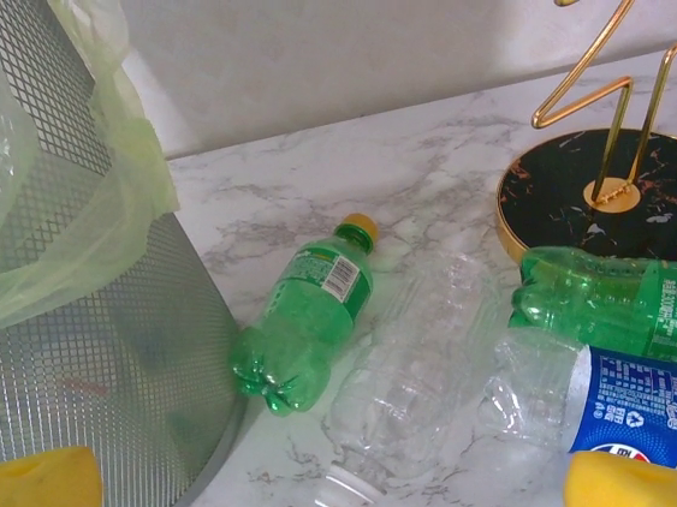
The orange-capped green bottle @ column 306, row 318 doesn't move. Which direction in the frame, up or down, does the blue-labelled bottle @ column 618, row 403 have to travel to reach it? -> Up.
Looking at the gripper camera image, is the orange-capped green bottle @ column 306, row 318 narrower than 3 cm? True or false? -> False.
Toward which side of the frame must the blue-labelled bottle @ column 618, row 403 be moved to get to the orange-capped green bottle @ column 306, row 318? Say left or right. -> Left.
